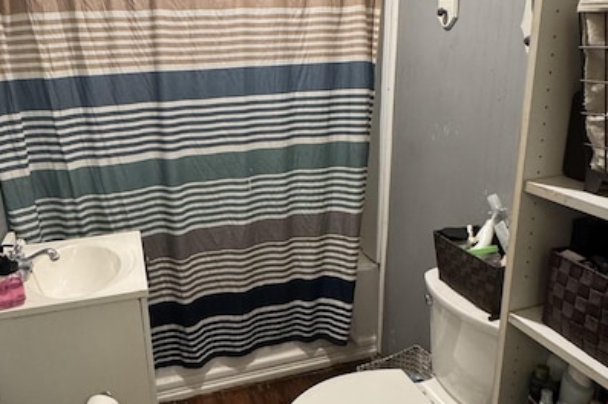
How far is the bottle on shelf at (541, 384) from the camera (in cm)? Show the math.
Edges: (539, 363), (539, 402)
Actual size ≈ 8.6 cm
Size in pixels = 402 − 363 = 39 px
Focal length ≈ 530 px
Distance from the camera = focal length × actual size / size in pixels = 530 × 8.6 / 39 = 116.9 cm
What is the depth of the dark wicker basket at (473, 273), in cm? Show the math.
Edges: (435, 230), (497, 319)
Actual size ≈ 29.4 cm
Size in pixels = √((497 − 435)² + (319 − 230)²) = 108 px
Distance from the camera = focal length × actual size / size in pixels = 530 × 29.4 / 108 = 144.3 cm
